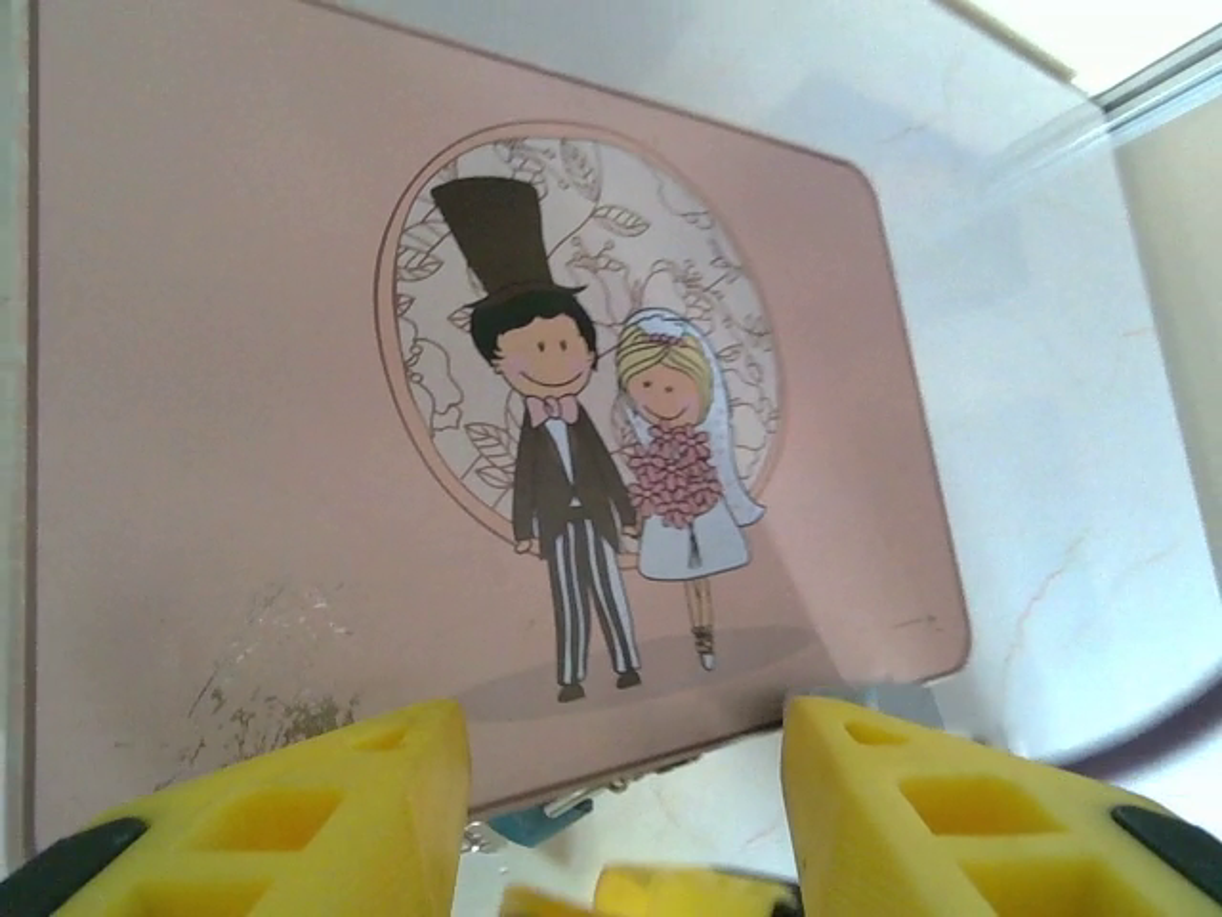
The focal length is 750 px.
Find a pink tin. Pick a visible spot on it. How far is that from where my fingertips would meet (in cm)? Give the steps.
Where the fingertips would meet: at (624, 737), depth ≈ 9.4 cm
Pink tin: at (231, 383), depth ≈ 13.7 cm
Forward = object depth - fingertip depth = 13.7 - 9.4 = 4.3 cm
Right of the fingertips ≈ -7.1 cm
Down from the fingertips ≈ -4.9 cm
Total distance = √(forward² + right² + down²) = √(4.3² + (-7.1)² + (-4.9)²) = 9.6 cm
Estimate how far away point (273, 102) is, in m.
0.154
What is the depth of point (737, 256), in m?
0.219
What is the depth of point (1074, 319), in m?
0.520
